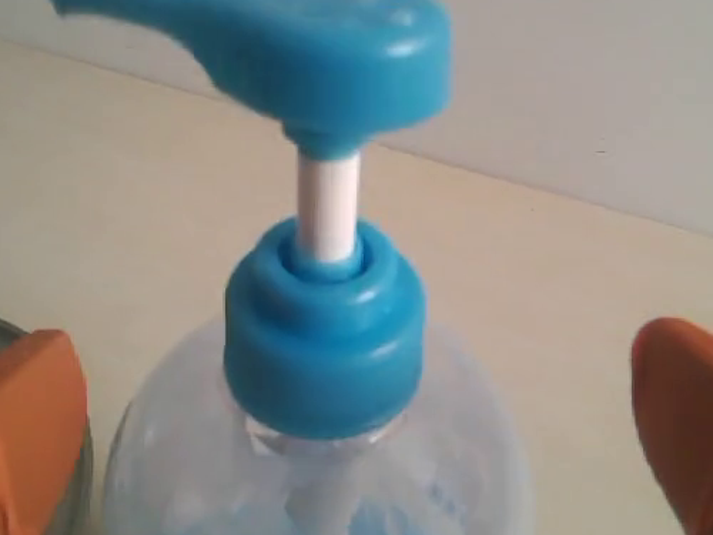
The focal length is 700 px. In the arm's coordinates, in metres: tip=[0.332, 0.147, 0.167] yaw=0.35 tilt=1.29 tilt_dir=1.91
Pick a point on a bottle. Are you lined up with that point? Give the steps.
Bottle: at (317, 421)
Going straight down, the gripper lands at: (361, 378)
Gap right in the picture ≈ -0.007 m
Gap up in the picture ≈ -0.008 m
Picture right, in the arm's axes = (cos(yaw), sin(yaw)) = (cos(0.35), sin(0.35)) = (0.939, 0.343)
Picture up, in the arm's axes = (-sin(yaw), cos(yaw)) = (-0.343, 0.939)
Move = gap right × picture right + gap up × picture up = -0.007 × (0.939, 0.343) + (-0.008) × (-0.343, 0.939) = (-0.004, -0.010) m
Goal = tip + move = (0.332, 0.147) + (-0.004, -0.010) = (0.328, 0.137) m
Length of the move = √((-0.004)² + (-0.010)²) = 0.011 m
Lined up (within 0.02 m)? 0.011 < 0.02, so yes
